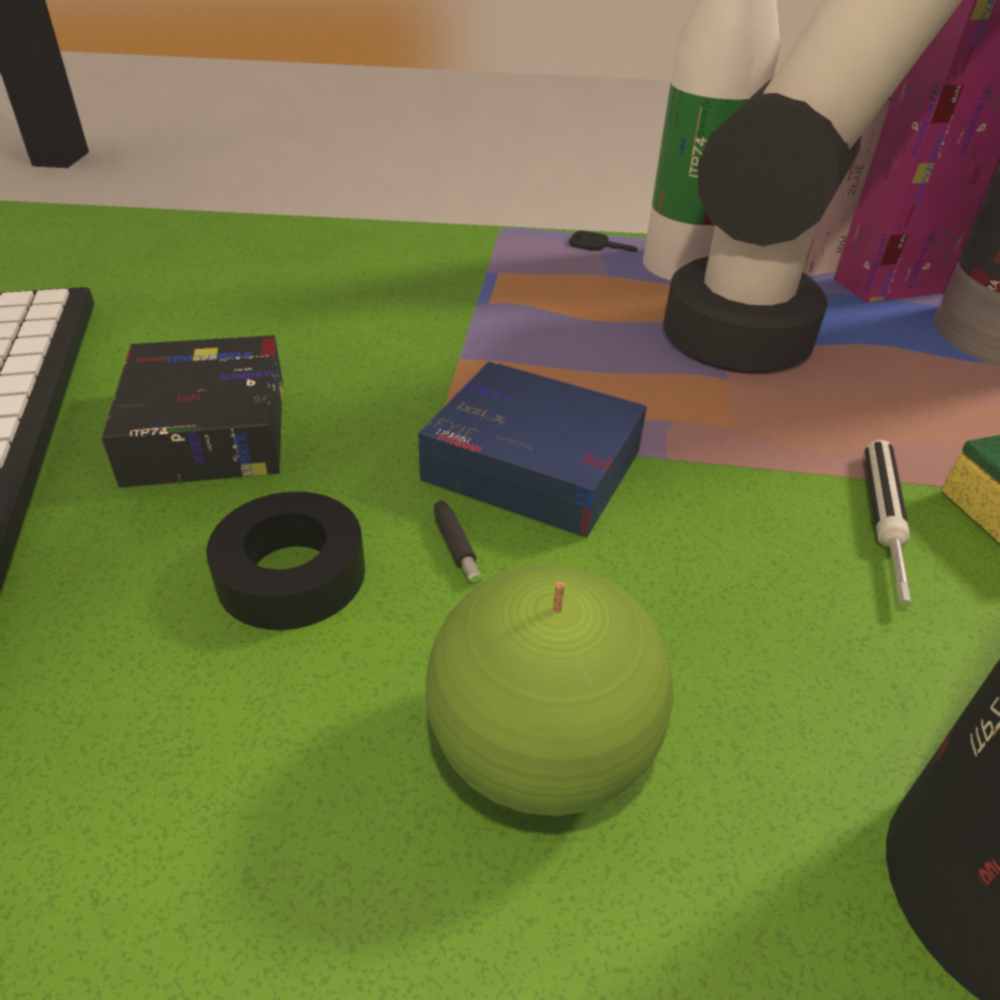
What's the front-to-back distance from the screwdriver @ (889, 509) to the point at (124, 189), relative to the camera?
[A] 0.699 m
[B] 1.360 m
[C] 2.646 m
C
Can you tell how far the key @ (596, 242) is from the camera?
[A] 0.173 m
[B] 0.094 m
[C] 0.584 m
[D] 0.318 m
C
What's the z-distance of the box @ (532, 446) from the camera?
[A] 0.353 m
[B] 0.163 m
A
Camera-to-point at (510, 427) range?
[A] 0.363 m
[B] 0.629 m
A
